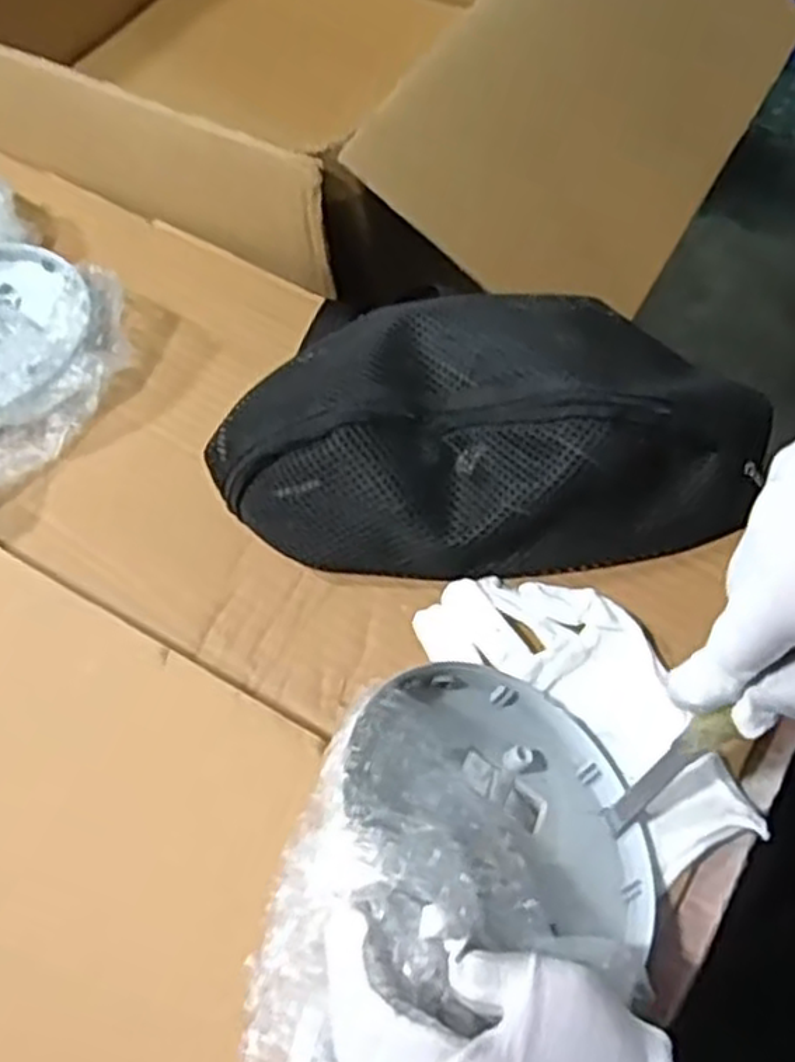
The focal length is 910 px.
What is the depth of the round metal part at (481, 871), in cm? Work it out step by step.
Edges: (469, 663), (469, 1037)
True size ≈ 14.0 cm
Size in pixels = 1037 − 663 = 374 px
Distance from the camera = focal length × true size / size in pixels = 910 × 14.0 / 374 = 34.1 cm
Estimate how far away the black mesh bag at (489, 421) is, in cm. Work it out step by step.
Edges: (205, 453), (772, 417)
True size ≈ 29.3 cm
Size in pixels = √((772 − 205)² + (453 − 417)²) = 568 px
Distance from the camera = focal length × true size / size in pixels = 910 × 29.3 / 568 = 46.9 cm
